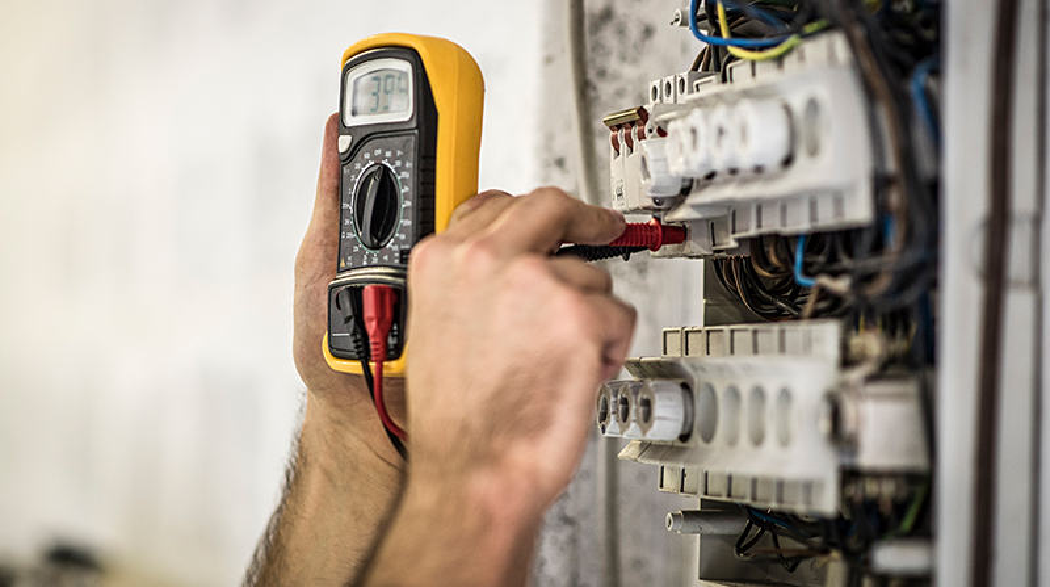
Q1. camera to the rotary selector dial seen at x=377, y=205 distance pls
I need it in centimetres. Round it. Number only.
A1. 47

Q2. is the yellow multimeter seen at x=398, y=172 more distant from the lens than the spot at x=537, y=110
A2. nope

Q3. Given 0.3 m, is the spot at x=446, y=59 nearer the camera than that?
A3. nope

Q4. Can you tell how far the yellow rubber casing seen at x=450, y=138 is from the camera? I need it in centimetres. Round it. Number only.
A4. 46

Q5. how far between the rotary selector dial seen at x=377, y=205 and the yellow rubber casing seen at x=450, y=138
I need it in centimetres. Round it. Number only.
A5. 4

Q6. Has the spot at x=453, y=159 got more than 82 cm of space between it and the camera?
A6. nope

